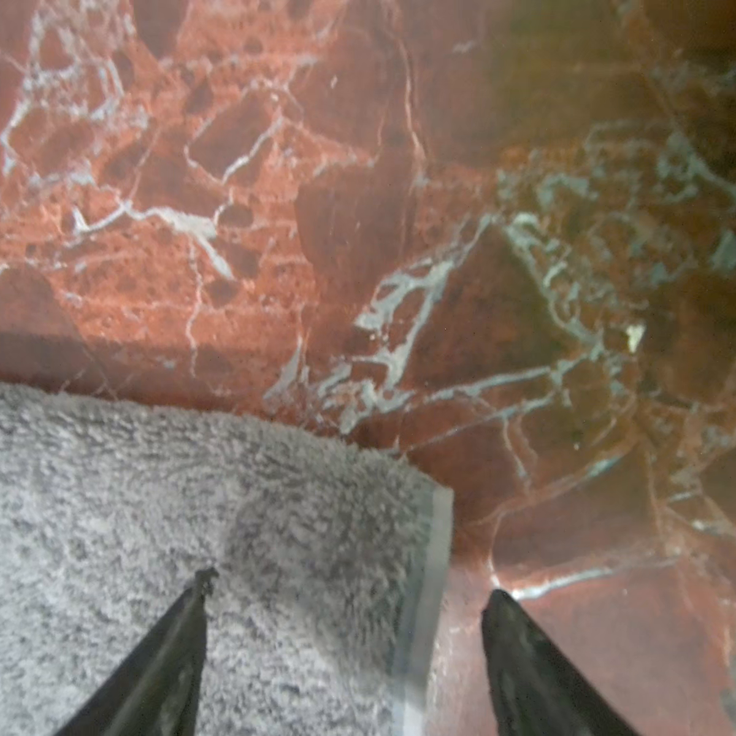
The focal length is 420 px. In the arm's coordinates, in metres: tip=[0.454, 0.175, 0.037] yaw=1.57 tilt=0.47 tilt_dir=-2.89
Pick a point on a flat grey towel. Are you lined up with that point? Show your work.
Flat grey towel: pixel (21, 509)
Going straight down, the gripper lands at: (342, 571)
Error right in the picture ≈ -0.091 m
Error up in the picture ≈ 0.014 m
Picture right, in the arm's axes = (cos(yaw), sin(yaw)) = (cos(1.57), sin(1.57)) = (0.001, 1.000)
Picture up, in the arm's axes = (-sin(yaw), cos(yaw)) = (-1.000, 0.001)
Move = error right × picture right + error up × picture up = -0.091 × (0.001, 1.000) + 0.014 × (-1.000, 0.001) = (-0.014, -0.091) m
Target = tip + move = (0.454, 0.175) + (-0.014, -0.091) = (0.440, 0.084) m
Length of the move = √((-0.014)² + (-0.091)²) = 0.092 m
Lined up (within 0.02 m)? 0.092 ≥ 0.02, so no
